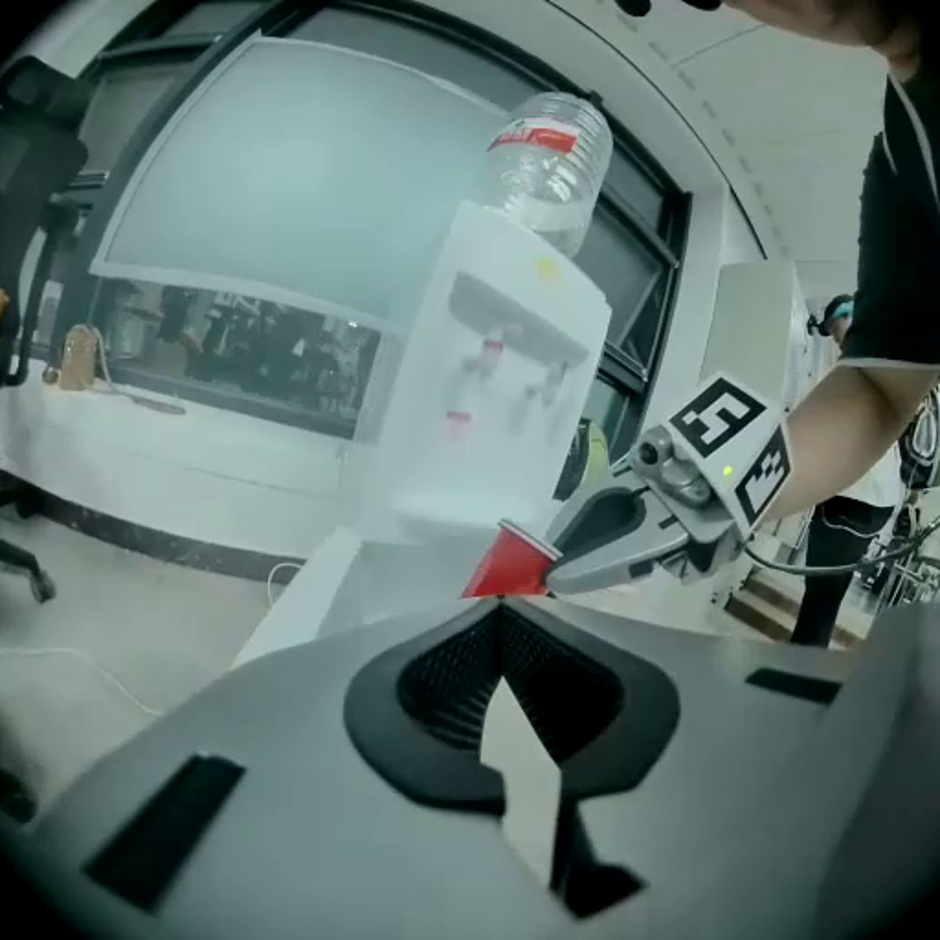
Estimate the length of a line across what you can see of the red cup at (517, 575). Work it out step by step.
True size ≈ 5.3 cm
Endpoints: (483, 558), (545, 590)
Size in pixels = sqrt((545 - 483)^2 + (590 - 558)^2) = 70 px
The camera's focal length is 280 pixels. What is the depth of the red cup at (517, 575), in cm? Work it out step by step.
Distance = focal length * true size / size in pixels = 280 * 5.3 / 70 = 21.2 cm
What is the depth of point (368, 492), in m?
0.307
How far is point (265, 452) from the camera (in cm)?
60.0
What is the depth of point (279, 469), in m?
0.613
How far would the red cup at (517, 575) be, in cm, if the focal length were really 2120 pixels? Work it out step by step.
Distance = focal length * true size / size in pixels = 2120 * 5.3 / 70 = 160.5 cm
